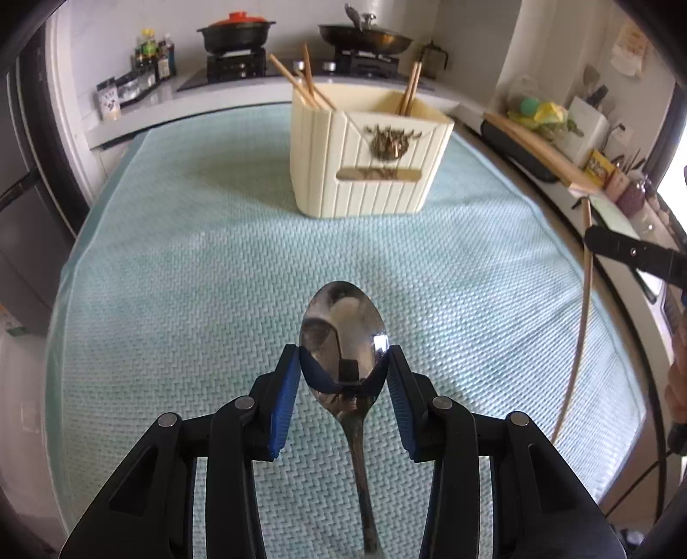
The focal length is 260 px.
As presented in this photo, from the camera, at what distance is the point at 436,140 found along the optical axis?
0.766 feet

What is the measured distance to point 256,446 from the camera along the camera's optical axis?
0.06 meters

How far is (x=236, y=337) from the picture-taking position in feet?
0.67

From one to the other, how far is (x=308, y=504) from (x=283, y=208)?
29.5cm

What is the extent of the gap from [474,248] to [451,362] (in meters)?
0.17

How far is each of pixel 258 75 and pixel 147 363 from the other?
0.74 meters

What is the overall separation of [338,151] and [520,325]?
26.5 cm

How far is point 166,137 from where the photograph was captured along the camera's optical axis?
0.40m

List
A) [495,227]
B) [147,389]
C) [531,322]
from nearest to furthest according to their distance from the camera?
[147,389] → [531,322] → [495,227]

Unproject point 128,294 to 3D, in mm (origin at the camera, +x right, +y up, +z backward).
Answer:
(-217, -10, -206)

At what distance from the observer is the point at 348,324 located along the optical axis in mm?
121

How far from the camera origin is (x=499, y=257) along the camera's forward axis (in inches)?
11.94

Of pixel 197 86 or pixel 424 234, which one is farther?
pixel 197 86

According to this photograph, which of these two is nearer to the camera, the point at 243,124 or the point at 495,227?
the point at 495,227

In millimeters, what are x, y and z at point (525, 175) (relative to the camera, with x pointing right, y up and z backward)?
(450, 267, -494)

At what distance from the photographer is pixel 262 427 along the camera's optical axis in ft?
0.23

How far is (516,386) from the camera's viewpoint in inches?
7.98

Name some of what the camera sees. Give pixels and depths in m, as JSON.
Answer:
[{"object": "spoon", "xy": [344, 340], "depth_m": 0.117}]
